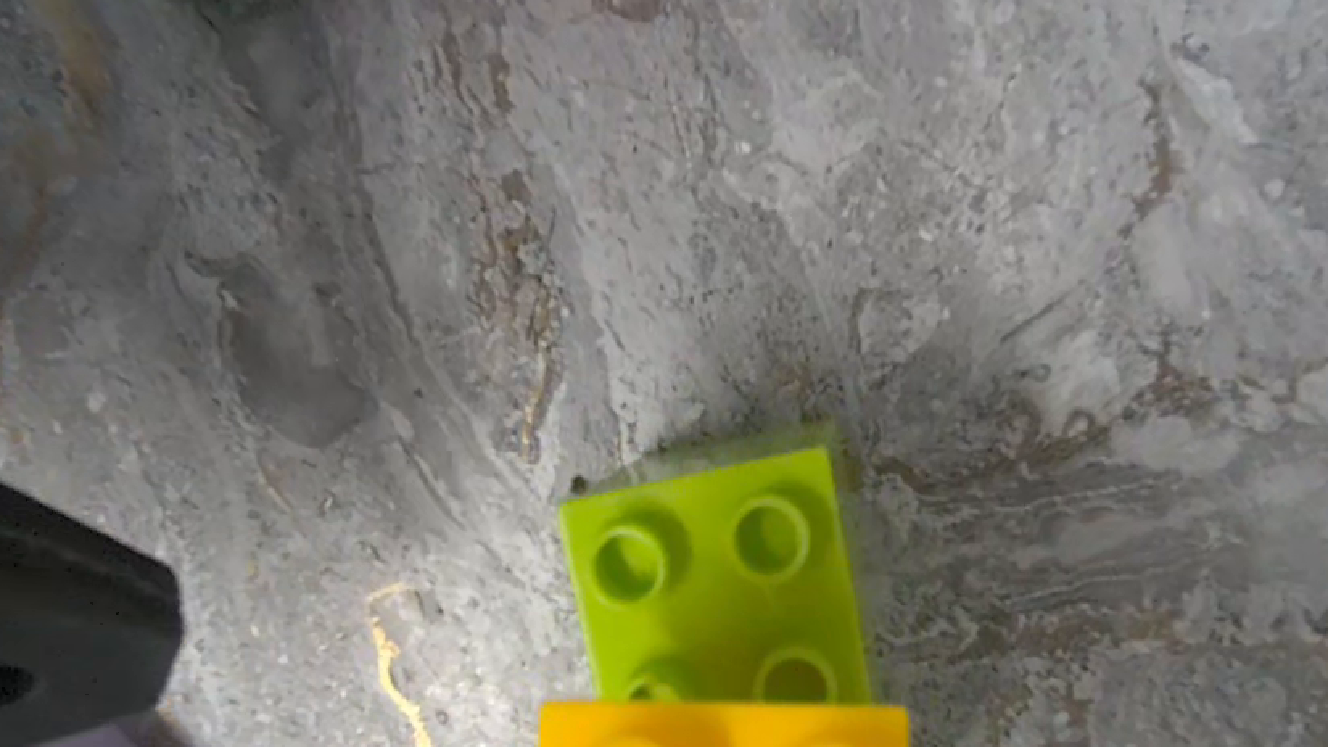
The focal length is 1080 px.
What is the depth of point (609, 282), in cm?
16.6
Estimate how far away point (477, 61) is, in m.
0.163
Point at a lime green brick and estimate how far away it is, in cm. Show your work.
Position in the image: (713, 557)
Endpoints: (585, 623), (851, 572)
Apparent size = sqrt((851 - 585)^2 + (623 - 572)^2) = 271 px
Actual size: about 3.1 cm
Distance = focal length * actual size / apparent size = 1080 * 3.1 / 271 = 12.4 cm
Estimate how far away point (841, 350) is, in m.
0.164
